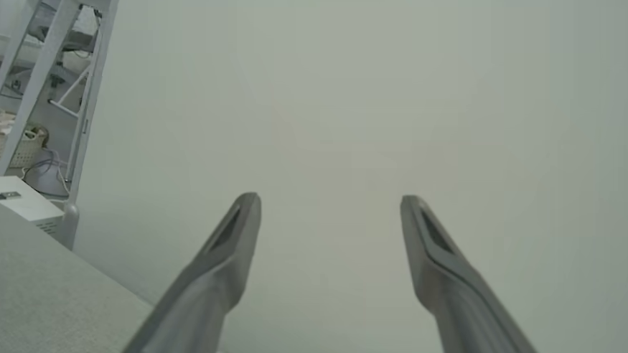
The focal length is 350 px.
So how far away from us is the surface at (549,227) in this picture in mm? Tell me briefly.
About 418 millimetres.

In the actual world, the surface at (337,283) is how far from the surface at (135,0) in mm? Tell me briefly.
Around 670 millimetres.

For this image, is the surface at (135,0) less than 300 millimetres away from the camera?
no

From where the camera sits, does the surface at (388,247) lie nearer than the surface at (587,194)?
no

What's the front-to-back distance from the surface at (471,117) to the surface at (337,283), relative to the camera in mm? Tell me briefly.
105 millimetres more distance.

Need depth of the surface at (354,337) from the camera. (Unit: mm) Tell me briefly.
544 millimetres from the camera.

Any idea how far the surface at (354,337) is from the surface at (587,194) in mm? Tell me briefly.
About 372 millimetres, straight-line.

